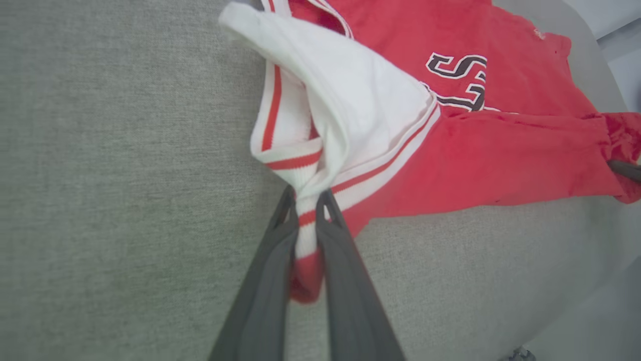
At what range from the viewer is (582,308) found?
25.9 cm

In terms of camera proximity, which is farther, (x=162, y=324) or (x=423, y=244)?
(x=423, y=244)

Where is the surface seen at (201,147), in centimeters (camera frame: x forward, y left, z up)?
(13.9, 6.7, 1.4)

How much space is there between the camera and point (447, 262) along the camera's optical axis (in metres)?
0.19

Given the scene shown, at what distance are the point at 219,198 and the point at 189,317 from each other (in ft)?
0.21

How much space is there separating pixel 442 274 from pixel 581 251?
0.22 m

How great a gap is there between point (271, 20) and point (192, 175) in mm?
89

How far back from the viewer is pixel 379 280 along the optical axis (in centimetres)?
16.6

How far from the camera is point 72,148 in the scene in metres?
0.12

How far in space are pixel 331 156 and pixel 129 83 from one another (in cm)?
12.5

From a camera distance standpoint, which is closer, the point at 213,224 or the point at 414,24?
the point at 213,224

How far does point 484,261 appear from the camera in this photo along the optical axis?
204 mm

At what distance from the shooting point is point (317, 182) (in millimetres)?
91

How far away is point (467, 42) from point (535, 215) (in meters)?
0.18

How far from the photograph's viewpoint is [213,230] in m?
0.13

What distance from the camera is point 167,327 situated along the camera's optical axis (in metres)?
0.12

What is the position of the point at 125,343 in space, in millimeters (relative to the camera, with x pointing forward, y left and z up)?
(112, 93, -83)

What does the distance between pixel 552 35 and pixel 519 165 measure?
0.800ft

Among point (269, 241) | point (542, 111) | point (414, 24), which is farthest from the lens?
point (542, 111)

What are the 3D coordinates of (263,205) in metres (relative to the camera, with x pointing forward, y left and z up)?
(0.145, 0.033, -0.020)

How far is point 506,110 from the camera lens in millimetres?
234

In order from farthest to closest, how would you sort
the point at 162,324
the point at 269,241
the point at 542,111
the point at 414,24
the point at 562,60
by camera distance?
the point at 562,60, the point at 542,111, the point at 414,24, the point at 162,324, the point at 269,241

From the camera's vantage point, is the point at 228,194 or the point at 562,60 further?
the point at 562,60
